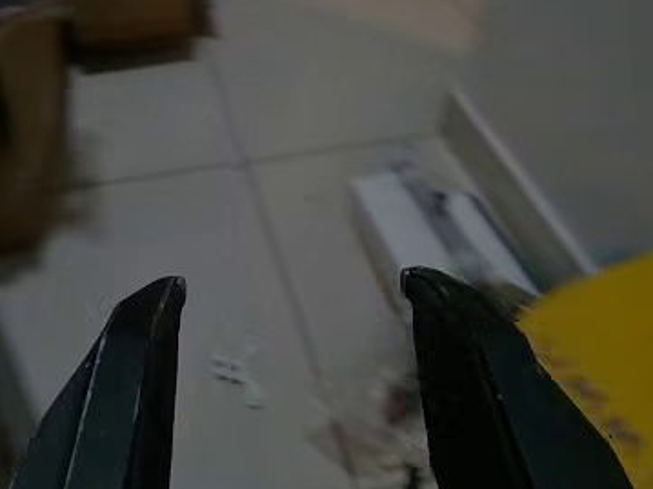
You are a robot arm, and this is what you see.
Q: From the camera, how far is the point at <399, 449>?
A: About 906 millimeters from the camera.
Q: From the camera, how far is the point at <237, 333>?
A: About 979 millimeters from the camera.
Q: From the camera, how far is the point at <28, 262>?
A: About 1008 millimeters from the camera.
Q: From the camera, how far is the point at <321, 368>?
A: About 965 millimeters from the camera.
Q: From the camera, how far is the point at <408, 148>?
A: About 1250 millimeters from the camera.
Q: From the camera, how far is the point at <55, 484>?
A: About 71 millimeters from the camera.
